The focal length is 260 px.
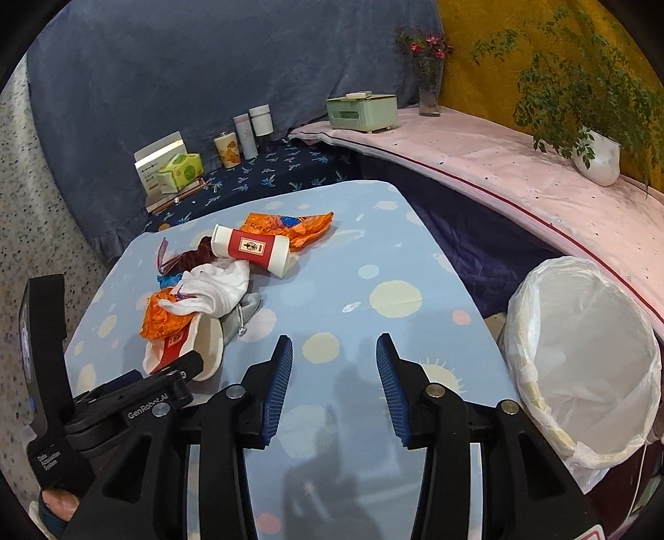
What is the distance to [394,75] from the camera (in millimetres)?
905

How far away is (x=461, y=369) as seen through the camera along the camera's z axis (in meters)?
0.19

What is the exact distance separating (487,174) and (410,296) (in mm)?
296

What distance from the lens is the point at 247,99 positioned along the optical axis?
0.79 meters

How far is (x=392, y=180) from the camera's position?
29.92 inches

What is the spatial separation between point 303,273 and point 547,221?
0.36 m

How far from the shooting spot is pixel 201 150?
0.84m

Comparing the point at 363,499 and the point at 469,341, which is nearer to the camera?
the point at 363,499

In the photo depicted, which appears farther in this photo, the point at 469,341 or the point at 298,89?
the point at 298,89

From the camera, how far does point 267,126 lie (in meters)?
0.88

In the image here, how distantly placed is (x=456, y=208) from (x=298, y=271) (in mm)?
495

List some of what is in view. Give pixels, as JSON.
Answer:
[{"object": "lined bin", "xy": [580, 357]}]

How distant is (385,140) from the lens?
56.1 cm

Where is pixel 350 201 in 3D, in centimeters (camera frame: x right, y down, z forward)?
(3.0, -13.6, 43.7)

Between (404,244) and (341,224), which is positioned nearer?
(404,244)

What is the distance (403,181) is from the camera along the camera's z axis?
2.365 ft

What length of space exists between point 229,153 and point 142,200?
15.51 inches

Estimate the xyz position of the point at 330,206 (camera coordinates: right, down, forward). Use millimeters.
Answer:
(-7, -126, 432)
